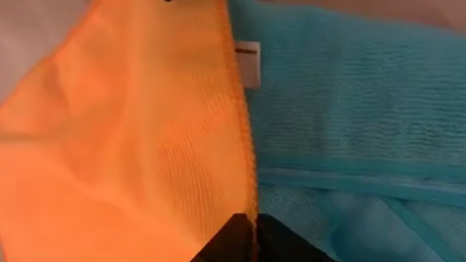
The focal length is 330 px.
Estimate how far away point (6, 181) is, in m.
0.280
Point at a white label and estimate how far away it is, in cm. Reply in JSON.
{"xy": [247, 49], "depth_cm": 15.8}
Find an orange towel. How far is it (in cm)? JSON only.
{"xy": [109, 155], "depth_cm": 20.8}
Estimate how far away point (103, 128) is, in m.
0.214
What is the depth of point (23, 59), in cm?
26.6
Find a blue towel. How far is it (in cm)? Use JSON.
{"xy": [400, 108], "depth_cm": 13.4}
